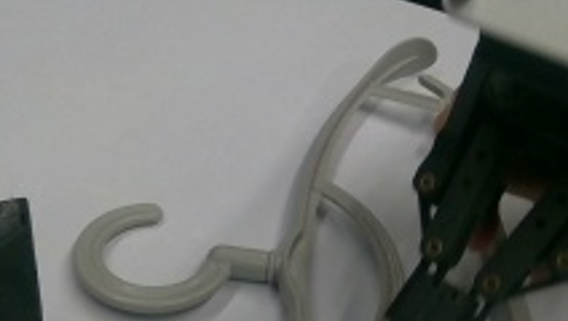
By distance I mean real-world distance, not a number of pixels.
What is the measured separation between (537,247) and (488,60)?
6.0 centimetres

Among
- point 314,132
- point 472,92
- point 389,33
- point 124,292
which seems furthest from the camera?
point 389,33

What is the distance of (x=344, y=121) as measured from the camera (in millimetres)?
348

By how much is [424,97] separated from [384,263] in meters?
0.152

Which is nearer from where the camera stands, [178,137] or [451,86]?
[178,137]

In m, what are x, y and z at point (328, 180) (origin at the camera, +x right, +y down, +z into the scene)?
(0.023, 0.011, 0.307)

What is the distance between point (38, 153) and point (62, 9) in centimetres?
16.2

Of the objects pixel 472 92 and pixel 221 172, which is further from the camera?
pixel 221 172

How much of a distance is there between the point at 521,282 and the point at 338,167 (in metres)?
0.148

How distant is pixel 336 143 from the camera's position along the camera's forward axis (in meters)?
0.335

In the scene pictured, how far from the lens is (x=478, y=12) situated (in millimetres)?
147

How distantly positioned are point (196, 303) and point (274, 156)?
109 mm

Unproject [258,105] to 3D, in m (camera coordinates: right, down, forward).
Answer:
(-0.016, -0.033, 0.355)

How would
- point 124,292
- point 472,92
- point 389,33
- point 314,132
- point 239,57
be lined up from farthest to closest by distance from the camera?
point 389,33 > point 239,57 > point 314,132 > point 124,292 > point 472,92

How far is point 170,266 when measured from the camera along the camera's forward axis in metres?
0.247

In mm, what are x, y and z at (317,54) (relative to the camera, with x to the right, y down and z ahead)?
(23, -75, 416)

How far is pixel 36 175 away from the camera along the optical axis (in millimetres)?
277

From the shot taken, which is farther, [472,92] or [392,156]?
[392,156]

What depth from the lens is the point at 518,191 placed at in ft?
0.659

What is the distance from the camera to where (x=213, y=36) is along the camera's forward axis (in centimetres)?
41.3

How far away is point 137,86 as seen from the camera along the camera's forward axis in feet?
1.147

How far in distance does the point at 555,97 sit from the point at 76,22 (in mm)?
325

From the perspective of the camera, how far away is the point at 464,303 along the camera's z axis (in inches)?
7.50
